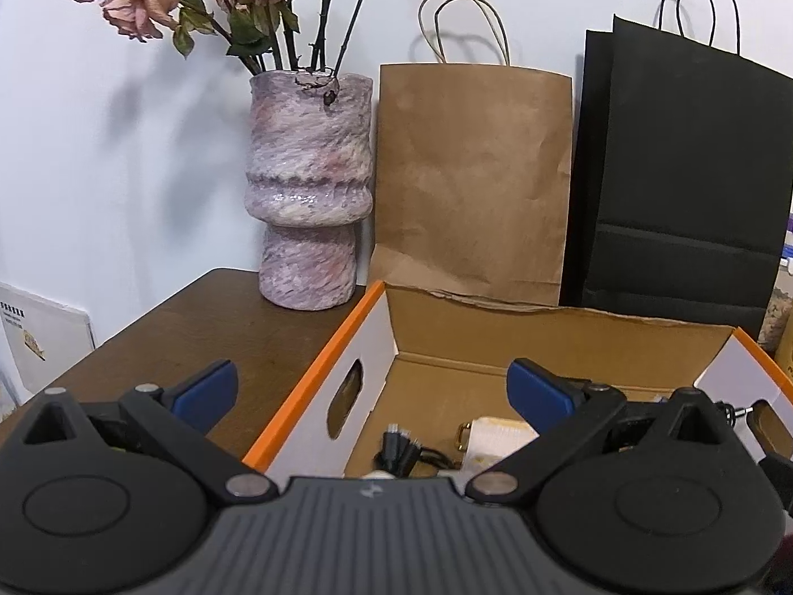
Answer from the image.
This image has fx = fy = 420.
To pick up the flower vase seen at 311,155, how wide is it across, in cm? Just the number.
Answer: 12.6
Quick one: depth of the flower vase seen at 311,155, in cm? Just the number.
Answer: 37.5
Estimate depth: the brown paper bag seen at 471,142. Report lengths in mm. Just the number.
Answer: 403
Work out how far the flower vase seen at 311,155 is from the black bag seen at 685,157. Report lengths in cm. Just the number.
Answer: 35.8
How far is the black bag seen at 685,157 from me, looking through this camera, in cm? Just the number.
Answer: 31.3
